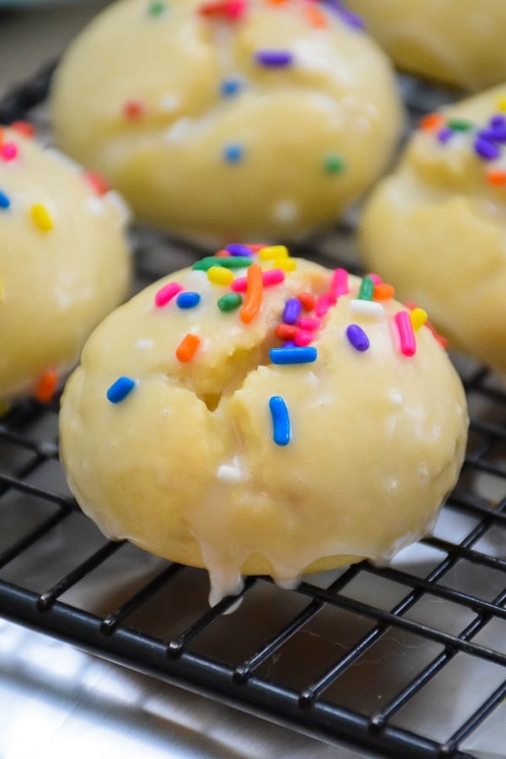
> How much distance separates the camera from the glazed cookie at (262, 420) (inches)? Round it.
8in
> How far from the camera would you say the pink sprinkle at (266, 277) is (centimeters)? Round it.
21cm
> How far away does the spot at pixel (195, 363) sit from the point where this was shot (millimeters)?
198mm
